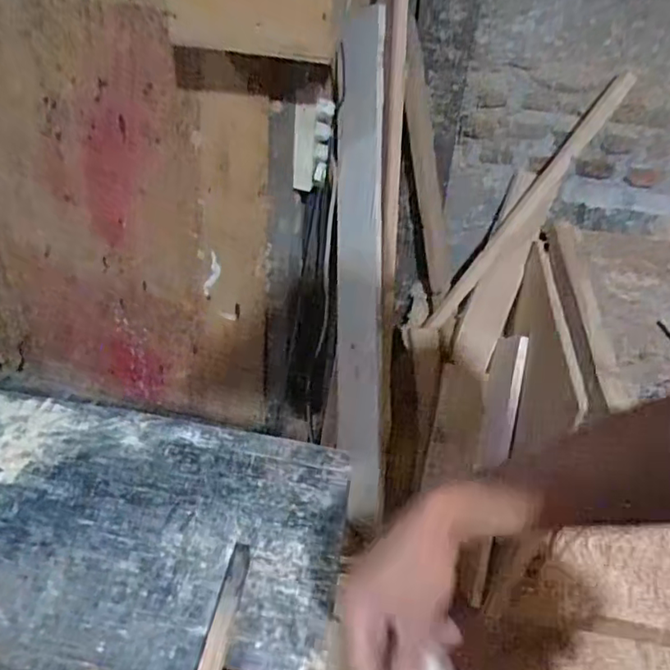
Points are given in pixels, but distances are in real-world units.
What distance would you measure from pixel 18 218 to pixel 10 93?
320mm

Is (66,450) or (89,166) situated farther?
(89,166)

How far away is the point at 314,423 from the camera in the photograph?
1.647 meters

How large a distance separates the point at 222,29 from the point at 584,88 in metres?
0.796

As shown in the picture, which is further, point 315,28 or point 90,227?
point 90,227

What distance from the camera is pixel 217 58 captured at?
3.378 feet

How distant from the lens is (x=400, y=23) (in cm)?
111.8

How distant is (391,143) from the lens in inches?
51.98

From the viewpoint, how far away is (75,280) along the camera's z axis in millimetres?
1531

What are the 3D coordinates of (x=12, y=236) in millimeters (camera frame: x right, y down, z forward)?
(-802, -246, 1494)

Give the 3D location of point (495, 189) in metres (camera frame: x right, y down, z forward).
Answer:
(0.392, -0.356, 1.467)

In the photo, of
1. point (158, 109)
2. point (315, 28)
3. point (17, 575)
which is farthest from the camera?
point (158, 109)

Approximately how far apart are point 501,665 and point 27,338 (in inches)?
57.19

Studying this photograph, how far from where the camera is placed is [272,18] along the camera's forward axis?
35.65 inches

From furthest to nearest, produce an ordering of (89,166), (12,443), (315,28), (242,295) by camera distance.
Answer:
(242,295) → (89,166) → (315,28) → (12,443)

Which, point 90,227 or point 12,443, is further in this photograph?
point 90,227

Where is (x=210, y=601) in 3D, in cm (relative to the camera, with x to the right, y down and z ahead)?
(-12.7, 27.2, 61.3)

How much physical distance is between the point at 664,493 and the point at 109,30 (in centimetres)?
118.9

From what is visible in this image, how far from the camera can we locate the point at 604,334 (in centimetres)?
103.8

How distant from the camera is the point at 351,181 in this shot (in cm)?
130.3

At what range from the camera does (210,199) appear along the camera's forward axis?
1.303m

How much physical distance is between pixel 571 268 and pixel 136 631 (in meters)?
0.988

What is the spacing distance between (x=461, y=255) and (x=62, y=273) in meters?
1.020
